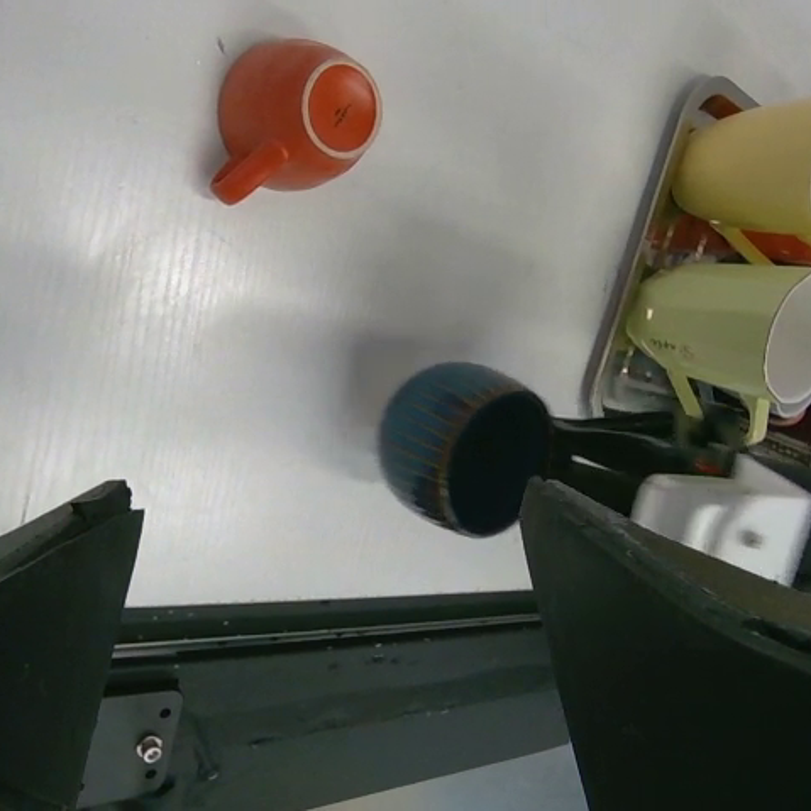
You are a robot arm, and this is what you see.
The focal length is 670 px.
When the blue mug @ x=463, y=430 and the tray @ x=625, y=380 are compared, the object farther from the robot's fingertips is the tray.
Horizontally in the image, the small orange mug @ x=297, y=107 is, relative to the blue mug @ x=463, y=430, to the left.
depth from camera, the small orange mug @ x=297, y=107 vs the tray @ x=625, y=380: closer
